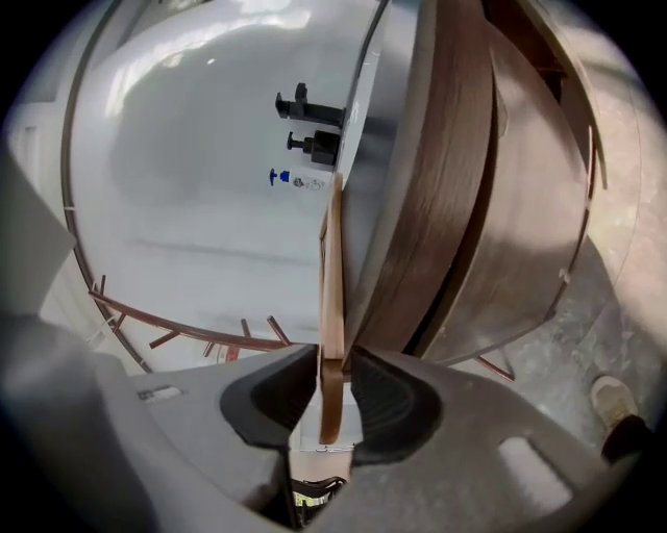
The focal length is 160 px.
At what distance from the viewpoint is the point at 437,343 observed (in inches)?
4.81

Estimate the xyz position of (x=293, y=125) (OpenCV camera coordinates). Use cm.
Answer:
(-12.4, -42.8, 37.3)

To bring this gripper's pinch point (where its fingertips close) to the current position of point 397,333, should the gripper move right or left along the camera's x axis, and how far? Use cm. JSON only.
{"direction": "right", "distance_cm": 5.7}

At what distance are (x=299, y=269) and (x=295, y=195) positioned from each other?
0.273 metres

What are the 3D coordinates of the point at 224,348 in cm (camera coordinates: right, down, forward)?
(-49.4, 36.6, 57.8)

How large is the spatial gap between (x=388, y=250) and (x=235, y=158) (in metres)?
0.582

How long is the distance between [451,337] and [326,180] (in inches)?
16.30

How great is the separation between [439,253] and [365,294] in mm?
53

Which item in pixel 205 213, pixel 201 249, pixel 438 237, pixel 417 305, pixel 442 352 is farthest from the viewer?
pixel 201 249

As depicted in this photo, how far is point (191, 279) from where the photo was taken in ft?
1.905

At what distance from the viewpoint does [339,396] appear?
0.087m

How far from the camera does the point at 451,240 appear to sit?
0.266 feet

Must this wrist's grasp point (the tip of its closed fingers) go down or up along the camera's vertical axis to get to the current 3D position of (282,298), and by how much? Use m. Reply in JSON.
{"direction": "down", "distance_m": 0.084}

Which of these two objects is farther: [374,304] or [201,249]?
[201,249]

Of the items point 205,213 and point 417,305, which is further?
point 205,213

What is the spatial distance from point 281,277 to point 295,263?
0.281ft

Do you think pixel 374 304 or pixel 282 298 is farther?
pixel 282 298

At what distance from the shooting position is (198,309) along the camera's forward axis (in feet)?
2.179

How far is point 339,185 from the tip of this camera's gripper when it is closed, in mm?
168

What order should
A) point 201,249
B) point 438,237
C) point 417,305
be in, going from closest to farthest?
point 438,237 → point 417,305 → point 201,249

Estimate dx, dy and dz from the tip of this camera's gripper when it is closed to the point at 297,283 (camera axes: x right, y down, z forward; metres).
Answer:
(-0.145, 0.016, 0.527)

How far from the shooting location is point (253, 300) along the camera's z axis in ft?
2.159

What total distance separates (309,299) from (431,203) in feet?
2.139

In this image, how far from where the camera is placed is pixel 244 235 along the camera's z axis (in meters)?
0.522

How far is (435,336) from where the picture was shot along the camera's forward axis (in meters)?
0.117

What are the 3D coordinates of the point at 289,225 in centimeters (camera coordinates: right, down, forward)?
(-15.6, -14.3, 52.2)

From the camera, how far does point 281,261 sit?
1.914 feet
